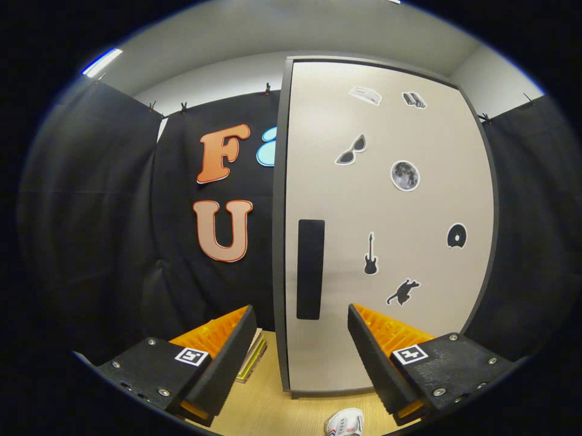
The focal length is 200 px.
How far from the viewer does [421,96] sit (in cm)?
22.4

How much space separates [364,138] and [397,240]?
0.167m

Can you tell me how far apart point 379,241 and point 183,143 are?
1.141 m

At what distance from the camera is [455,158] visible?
0.720 ft

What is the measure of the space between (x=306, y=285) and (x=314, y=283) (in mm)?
12

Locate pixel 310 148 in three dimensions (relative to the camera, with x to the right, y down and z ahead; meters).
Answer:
(0.025, -0.110, 0.258)

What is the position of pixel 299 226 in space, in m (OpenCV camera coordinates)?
(0.011, 0.013, 0.259)

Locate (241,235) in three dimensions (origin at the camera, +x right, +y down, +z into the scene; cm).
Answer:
(-21.8, 8.5, 85.2)

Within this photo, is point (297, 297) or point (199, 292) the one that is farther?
point (199, 292)

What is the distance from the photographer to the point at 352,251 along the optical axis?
0.814 feet

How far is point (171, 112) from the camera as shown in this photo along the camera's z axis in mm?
985

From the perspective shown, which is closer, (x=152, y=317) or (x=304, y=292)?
(x=304, y=292)

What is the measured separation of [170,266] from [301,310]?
93.4 centimetres

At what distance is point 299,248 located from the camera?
0.260m

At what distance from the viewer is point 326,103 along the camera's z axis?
253mm

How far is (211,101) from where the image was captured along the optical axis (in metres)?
0.941

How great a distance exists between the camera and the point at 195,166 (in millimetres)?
914

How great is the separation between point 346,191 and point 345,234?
63 mm

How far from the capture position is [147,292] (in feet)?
2.518

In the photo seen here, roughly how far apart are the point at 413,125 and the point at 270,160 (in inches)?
26.33

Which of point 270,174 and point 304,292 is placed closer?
point 304,292
